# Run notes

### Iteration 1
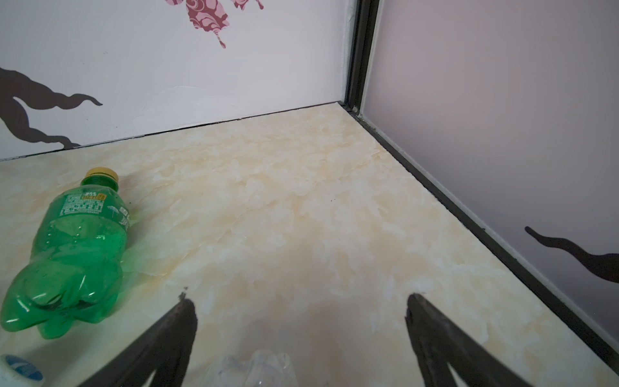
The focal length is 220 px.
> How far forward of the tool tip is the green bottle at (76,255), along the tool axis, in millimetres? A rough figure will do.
67
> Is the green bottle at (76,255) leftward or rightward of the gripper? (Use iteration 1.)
left

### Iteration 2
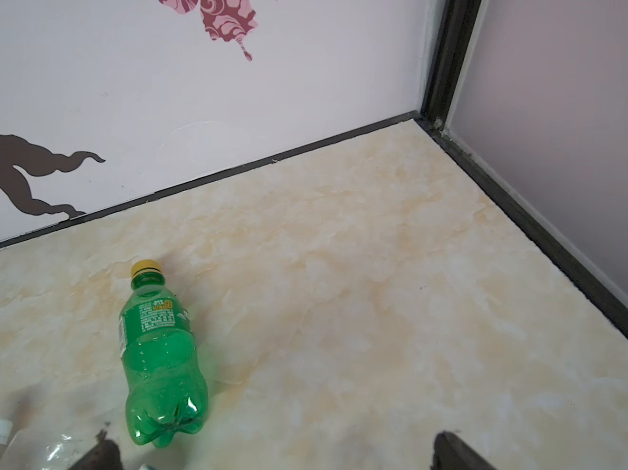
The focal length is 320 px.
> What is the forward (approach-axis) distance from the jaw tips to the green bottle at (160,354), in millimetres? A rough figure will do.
137
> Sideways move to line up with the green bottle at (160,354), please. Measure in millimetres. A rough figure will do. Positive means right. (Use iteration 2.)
-88
